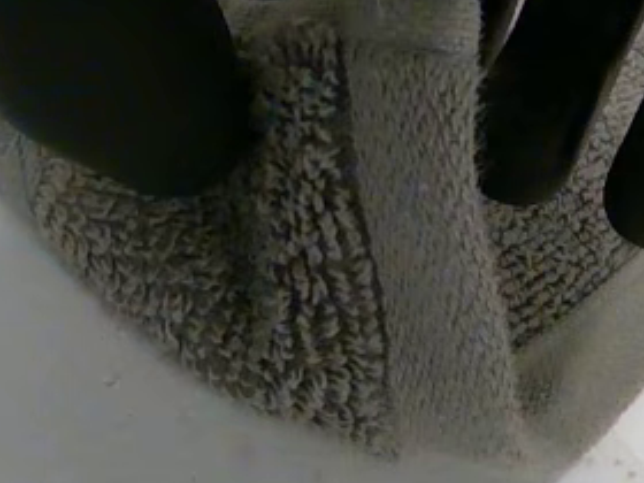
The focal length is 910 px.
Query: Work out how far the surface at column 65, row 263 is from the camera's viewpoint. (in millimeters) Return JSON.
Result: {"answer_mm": 124}
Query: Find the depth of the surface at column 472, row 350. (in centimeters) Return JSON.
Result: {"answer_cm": 11.2}
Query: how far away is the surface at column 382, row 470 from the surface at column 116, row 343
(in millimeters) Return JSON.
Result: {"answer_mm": 40}
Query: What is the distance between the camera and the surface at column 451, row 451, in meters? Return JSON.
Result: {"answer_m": 0.128}
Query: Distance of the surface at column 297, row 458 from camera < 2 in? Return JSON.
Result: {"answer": false}
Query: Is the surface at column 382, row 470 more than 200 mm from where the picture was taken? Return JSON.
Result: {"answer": false}
